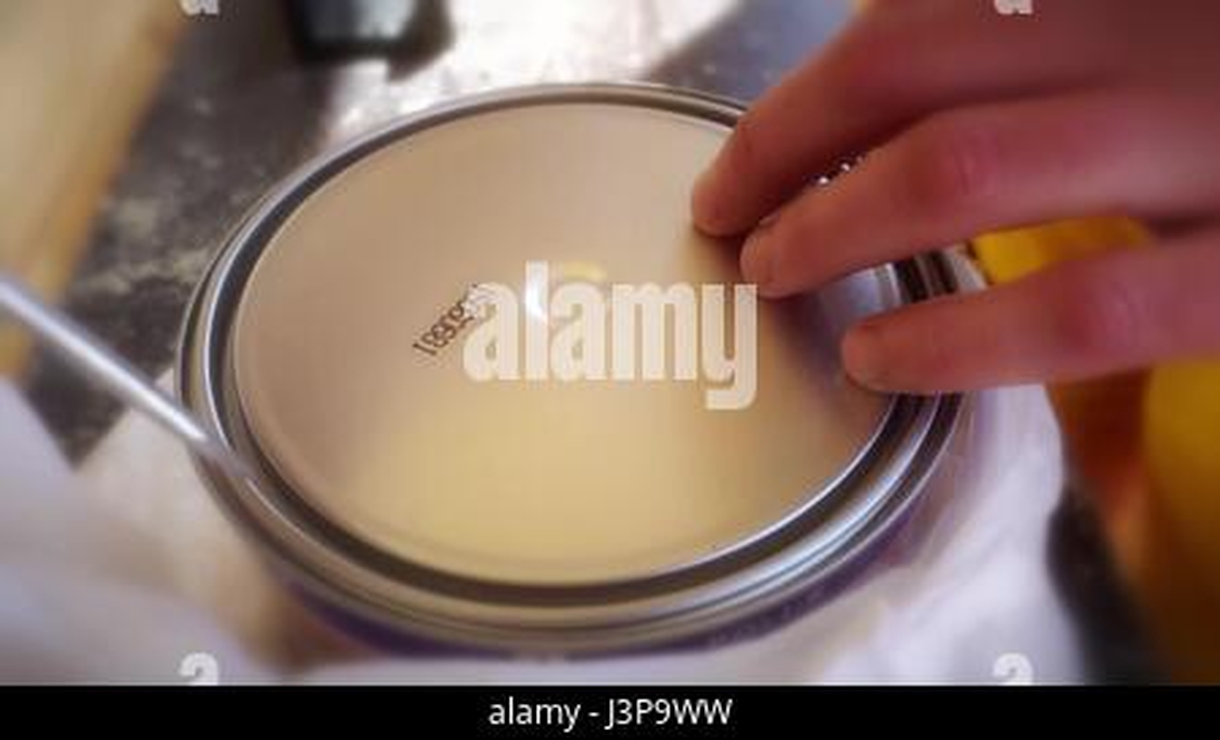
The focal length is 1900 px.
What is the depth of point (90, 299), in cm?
40.7
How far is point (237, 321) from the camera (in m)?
0.385
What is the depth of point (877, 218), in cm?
37.3
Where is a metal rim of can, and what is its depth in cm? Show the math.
Pixel: (546, 605)
Opposite edges: (183, 394), (893, 524)
Size in the image = √((893 - 183)² + (524 - 394)²) = 722 px
Real size ≈ 13.4 cm
Depth = focal length × real size / size in the image = 1900 × 13.4 / 722 = 35.3 cm
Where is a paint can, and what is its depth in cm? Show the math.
Pixel: (543, 448)
Opposite edges: (191, 307), (928, 475)
Size in the image = √((928 - 191)² + (475 - 307)²) = 756 px
Real size ≈ 14.6 cm
Depth = focal length × real size / size in the image = 1900 × 14.6 / 756 = 36.7 cm
